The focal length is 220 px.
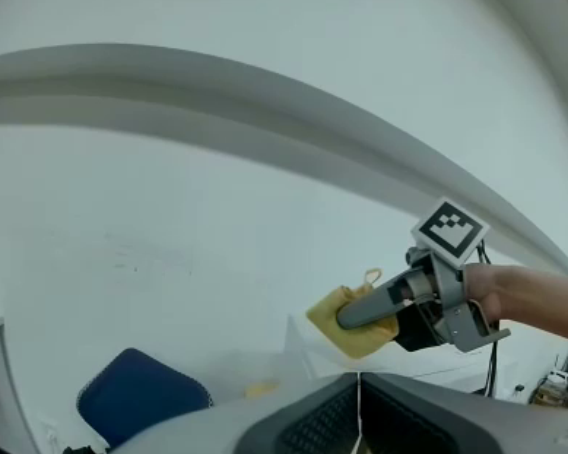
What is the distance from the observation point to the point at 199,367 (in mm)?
549

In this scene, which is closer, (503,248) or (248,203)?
(248,203)

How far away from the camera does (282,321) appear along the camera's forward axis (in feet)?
1.94

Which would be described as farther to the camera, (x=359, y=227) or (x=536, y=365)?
(x=536, y=365)

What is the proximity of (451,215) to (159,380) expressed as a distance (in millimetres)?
641

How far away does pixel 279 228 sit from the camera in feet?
2.01

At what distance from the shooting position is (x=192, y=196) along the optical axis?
1.929ft

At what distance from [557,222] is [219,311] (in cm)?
180.1

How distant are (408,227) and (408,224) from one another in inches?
0.40

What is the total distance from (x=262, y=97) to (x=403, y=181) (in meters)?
0.51

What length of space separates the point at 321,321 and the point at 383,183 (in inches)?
22.42

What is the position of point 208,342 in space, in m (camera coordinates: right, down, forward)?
(-0.220, 0.299, 0.559)

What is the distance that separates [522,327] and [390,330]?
1588 mm

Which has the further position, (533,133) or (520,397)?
(520,397)

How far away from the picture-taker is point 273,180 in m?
0.62

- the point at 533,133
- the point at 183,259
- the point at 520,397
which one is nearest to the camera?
the point at 183,259

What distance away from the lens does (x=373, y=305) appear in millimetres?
205

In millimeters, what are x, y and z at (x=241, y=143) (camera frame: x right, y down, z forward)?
(-118, -223, 612)

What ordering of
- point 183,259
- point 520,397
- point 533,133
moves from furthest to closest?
point 520,397 > point 533,133 > point 183,259

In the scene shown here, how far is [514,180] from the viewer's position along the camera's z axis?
0.60 meters

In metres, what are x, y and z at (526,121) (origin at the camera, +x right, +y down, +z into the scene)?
(1.149, -0.634, 0.665)

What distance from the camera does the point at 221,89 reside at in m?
0.58

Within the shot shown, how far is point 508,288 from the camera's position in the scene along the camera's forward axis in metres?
0.15
